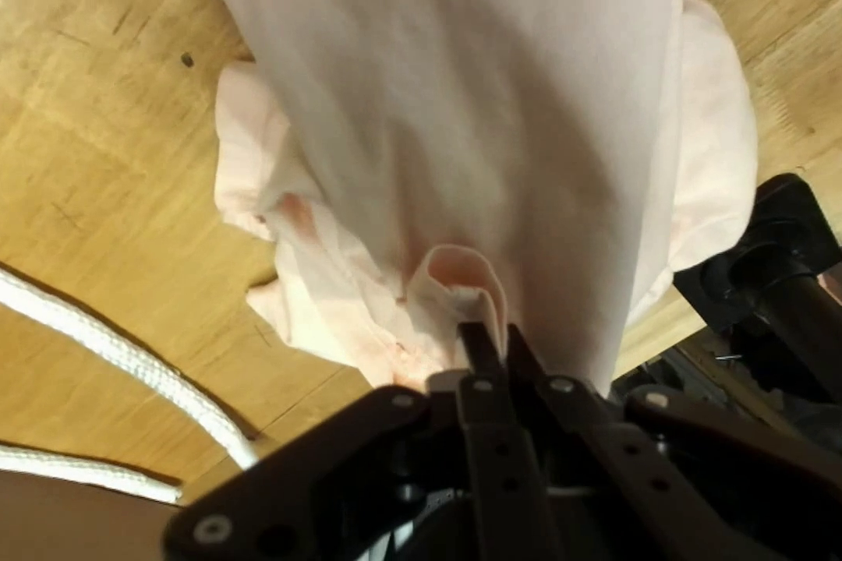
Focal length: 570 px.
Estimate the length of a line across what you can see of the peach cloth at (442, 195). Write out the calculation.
Real span ~ 21.9 cm
Endpoints: (216, 195), (752, 195)
Apparent span = 752 - 216 = 536 px
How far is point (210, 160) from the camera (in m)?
0.240
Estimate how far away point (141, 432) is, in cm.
35.4
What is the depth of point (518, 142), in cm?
16.1
